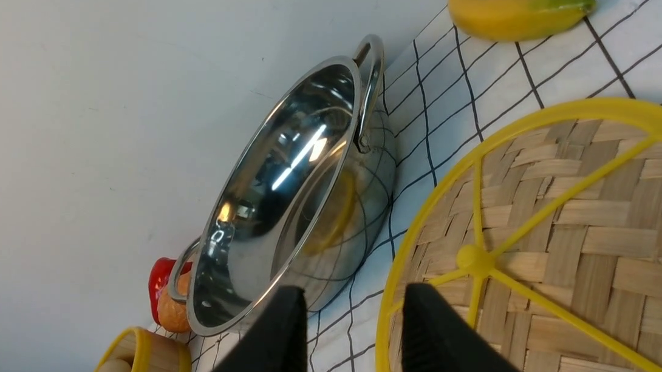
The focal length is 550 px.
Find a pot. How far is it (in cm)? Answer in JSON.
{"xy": [294, 224], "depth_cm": 58.5}
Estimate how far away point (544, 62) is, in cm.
37.0
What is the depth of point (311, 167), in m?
0.58
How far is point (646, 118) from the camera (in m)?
0.26
